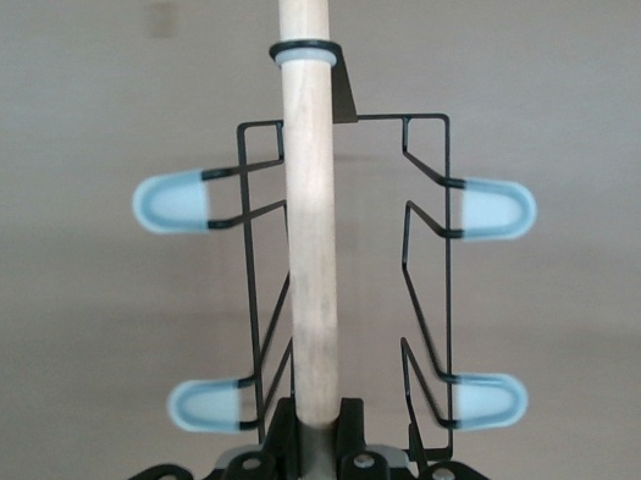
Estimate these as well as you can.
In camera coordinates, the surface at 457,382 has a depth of 6.1 inches.
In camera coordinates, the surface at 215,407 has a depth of 6.4 inches.
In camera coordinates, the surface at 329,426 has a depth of 5.6 inches.
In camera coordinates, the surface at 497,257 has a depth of 17.9 inches.
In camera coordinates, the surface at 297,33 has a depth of 4.9 inches.
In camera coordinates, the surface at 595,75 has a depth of 17.0 inches.
